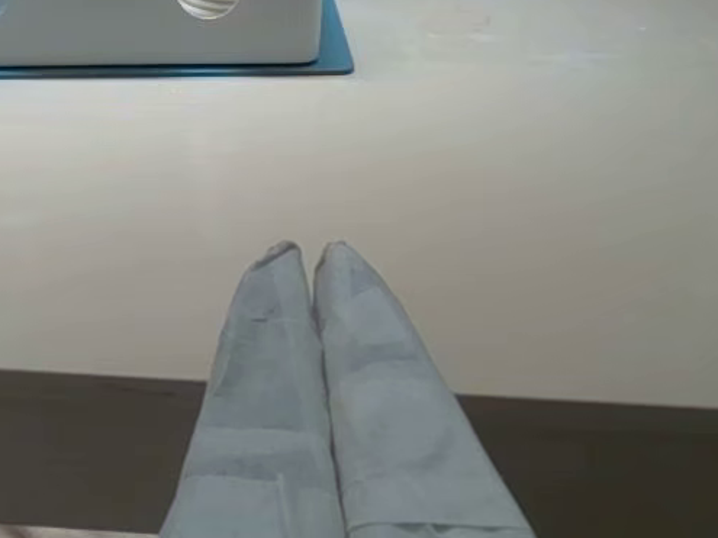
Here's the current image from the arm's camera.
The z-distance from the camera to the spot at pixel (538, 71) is 63.4cm.
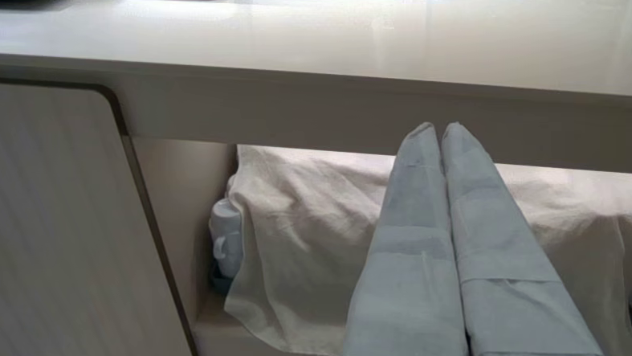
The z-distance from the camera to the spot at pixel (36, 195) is 77.6cm.
